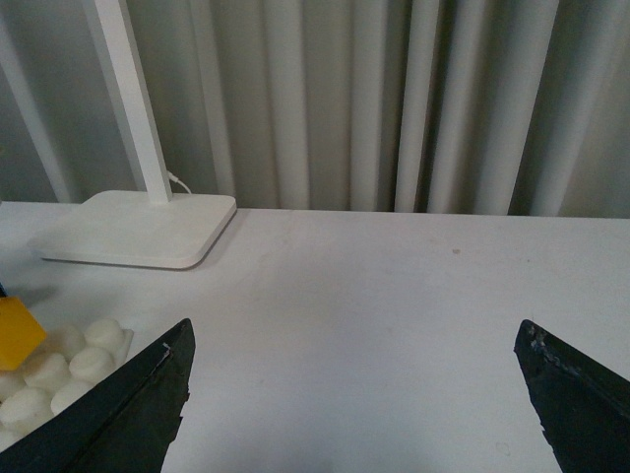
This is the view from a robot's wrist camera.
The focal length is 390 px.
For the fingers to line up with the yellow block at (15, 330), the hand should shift 19.7 cm left.
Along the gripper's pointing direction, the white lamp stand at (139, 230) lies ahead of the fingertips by 32.9 cm.
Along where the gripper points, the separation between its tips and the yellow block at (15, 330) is 10.6 cm.
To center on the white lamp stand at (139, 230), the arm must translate left.
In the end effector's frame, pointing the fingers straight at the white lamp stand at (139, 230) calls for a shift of 21.7 cm left and 15.0 cm down.
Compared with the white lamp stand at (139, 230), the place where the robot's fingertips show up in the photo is lower.
